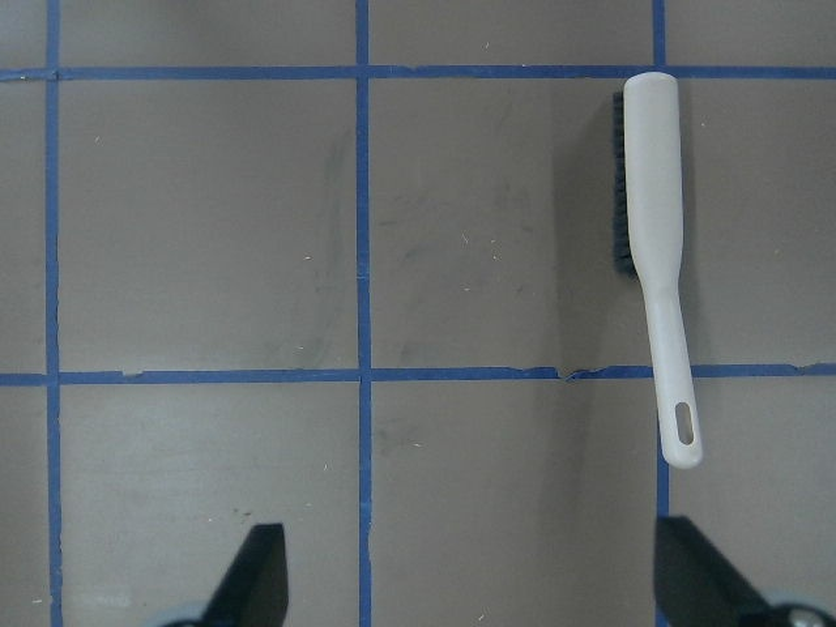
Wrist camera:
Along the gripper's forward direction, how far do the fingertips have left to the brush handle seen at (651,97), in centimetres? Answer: 28.5 centimetres
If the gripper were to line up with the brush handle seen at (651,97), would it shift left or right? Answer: right
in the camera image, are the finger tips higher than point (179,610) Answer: yes
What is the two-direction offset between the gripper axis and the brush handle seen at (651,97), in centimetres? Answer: right: 14.7 centimetres; up: 18.2 centimetres
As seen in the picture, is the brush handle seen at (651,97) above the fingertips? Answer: yes
